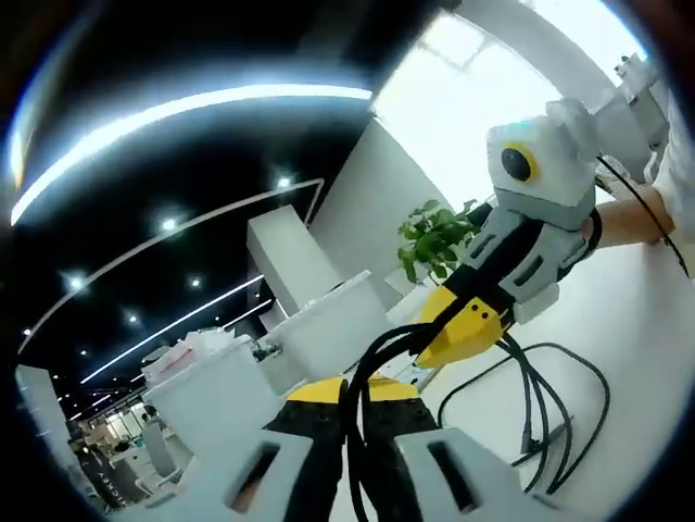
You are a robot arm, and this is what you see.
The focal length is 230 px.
please estimate depth for the spot at pixel (355, 78)
Roughly is fine. Maybe 7 feet.
I'd like to know which is nearer the camera: the spot at pixel (403, 276) or the spot at pixel (425, 158). the spot at pixel (403, 276)
I want to know how far the spot at pixel (482, 134) is from the camera. Roughly is fine. Depth: 6 feet.
The spot at pixel (440, 186) is how far from the camera? Roughly is fine. I'd estimate 8 feet.
